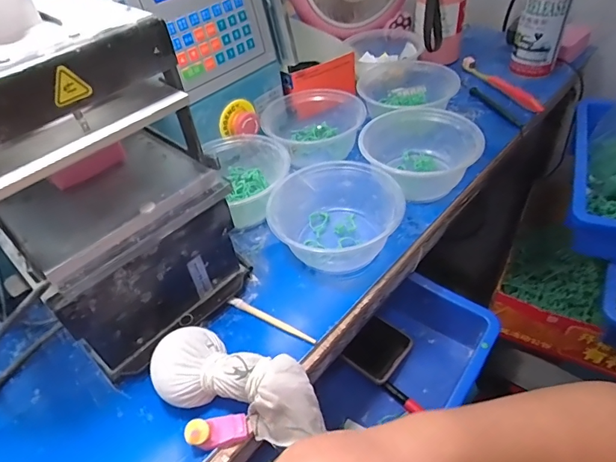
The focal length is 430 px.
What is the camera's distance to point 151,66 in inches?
10.74

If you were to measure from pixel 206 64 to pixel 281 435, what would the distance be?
1.309 ft

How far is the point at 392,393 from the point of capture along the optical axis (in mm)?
485

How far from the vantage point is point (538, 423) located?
0.948ft

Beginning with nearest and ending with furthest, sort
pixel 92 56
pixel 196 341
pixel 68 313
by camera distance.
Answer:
pixel 92 56 < pixel 68 313 < pixel 196 341

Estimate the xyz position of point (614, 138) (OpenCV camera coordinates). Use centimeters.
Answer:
(41.9, -12.7, 58.9)

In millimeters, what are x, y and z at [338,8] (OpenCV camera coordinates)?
(59, -424, 815)

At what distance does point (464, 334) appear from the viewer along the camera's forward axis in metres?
0.500

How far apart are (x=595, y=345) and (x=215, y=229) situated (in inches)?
21.48

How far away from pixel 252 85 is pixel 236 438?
0.415 meters

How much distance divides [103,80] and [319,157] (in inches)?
13.31

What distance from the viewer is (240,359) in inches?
13.20

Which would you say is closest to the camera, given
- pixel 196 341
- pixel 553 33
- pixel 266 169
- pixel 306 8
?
pixel 196 341

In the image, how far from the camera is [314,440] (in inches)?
9.43

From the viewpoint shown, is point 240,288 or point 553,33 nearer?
point 240,288

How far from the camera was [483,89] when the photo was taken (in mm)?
653

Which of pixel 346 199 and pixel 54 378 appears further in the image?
pixel 346 199

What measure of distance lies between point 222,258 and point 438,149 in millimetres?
304

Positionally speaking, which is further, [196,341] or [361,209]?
[361,209]

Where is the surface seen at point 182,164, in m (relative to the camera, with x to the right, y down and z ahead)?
(-0.102, -0.054, 0.346)

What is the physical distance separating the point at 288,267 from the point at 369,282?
8.5 centimetres

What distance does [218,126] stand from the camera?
539 millimetres

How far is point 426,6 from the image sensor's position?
654 millimetres
